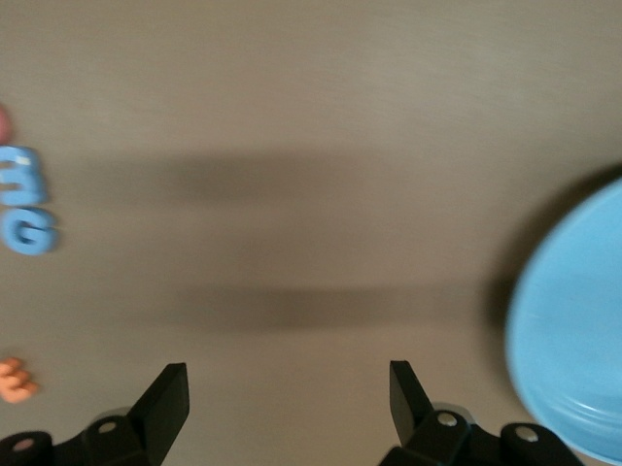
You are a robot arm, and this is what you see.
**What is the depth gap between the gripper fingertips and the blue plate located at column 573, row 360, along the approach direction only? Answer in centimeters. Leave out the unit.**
7.3

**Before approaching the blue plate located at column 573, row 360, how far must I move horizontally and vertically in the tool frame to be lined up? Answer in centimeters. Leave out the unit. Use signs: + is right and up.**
[18.0, -3.1]

